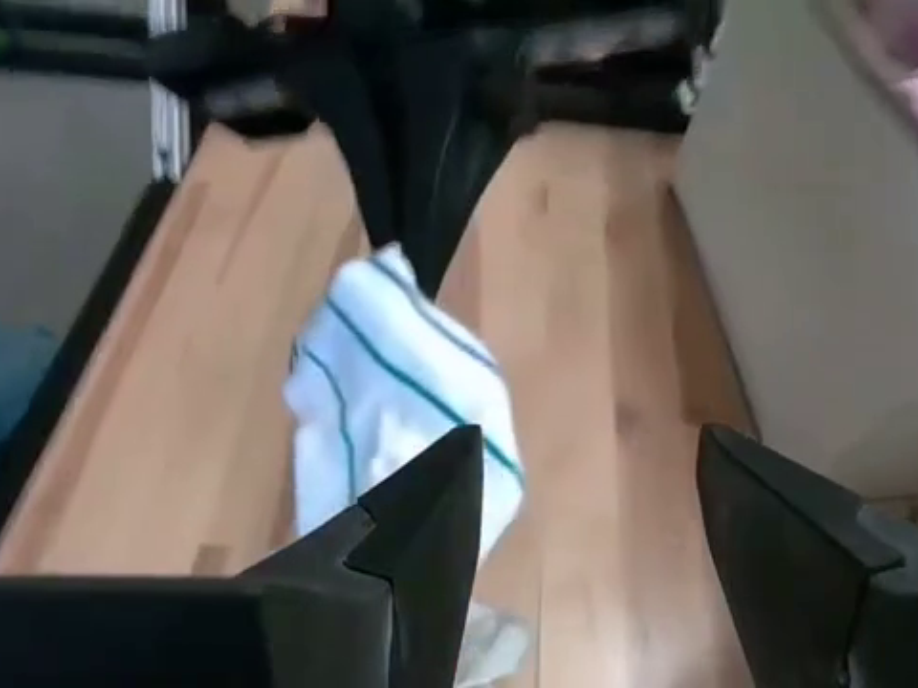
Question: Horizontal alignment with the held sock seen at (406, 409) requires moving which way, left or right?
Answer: Left

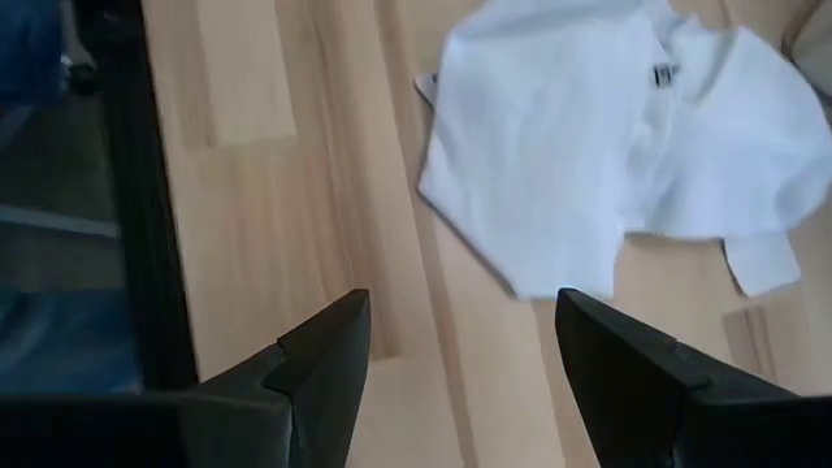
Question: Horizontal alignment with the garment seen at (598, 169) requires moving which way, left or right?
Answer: Right

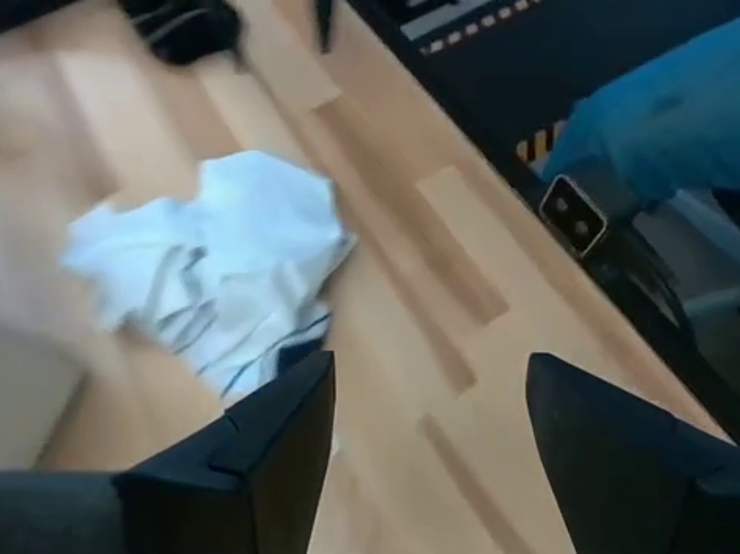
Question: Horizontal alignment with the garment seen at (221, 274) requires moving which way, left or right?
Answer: Left

